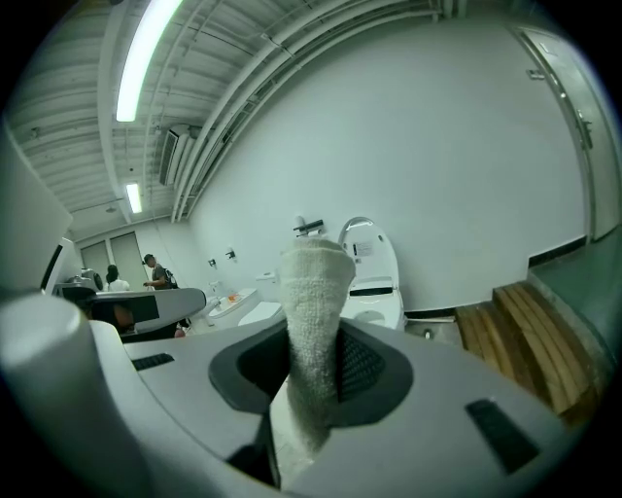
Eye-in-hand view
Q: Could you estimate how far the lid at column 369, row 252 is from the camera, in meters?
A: 0.989 meters
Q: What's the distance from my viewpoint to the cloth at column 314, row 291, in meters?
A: 0.086 meters
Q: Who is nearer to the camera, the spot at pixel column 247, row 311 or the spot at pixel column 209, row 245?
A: the spot at pixel column 247, row 311
